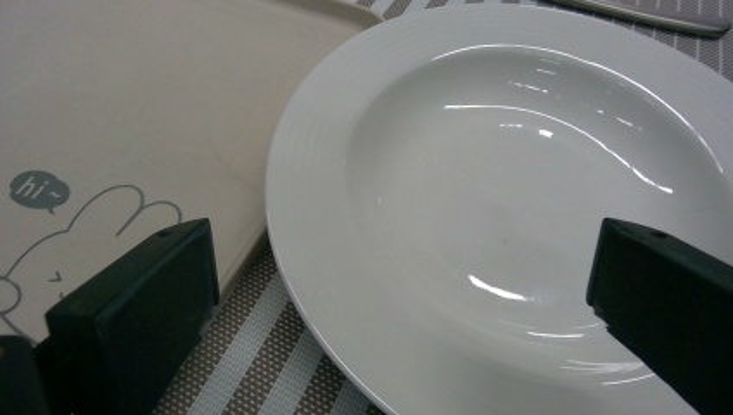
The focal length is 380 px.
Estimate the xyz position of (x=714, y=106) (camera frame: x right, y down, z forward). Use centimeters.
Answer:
(16.1, -4.6, 17.2)

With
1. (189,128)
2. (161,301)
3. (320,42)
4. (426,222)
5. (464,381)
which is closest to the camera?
(161,301)

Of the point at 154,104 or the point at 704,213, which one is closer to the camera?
the point at 704,213

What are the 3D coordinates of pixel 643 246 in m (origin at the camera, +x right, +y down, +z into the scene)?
(0.055, 0.008, 0.074)

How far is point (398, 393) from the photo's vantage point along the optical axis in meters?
0.106

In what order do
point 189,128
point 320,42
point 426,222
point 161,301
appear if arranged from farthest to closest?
point 320,42 → point 189,128 → point 426,222 → point 161,301

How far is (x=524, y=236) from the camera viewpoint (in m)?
0.161

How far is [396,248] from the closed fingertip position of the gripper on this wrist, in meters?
0.044

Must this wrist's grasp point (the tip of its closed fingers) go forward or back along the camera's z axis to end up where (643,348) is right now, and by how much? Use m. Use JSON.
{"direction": "back", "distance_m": 0.037}

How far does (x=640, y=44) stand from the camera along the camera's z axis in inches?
7.38

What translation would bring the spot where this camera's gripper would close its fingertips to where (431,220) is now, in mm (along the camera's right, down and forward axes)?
(20, -1, 51)

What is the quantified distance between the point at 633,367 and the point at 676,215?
8.1cm

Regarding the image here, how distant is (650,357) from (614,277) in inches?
0.65

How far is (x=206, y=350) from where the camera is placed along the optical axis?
14.1cm

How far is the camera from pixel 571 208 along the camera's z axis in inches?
6.67

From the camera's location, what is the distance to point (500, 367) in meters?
0.118

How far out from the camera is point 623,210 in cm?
17.0

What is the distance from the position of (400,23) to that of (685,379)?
0.180 meters

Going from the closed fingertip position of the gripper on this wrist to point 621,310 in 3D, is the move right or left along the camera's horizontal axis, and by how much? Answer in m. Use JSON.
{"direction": "right", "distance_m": 0.046}

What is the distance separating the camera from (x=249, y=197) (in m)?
0.175

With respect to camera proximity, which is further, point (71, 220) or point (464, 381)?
point (71, 220)

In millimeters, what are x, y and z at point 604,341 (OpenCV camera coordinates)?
(87, 49, 137)

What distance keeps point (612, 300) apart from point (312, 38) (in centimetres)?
21.7

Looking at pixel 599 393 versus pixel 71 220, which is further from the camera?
pixel 71 220

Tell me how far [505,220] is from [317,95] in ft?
0.326

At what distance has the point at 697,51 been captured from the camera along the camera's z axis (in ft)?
0.776

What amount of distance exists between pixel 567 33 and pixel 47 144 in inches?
10.73
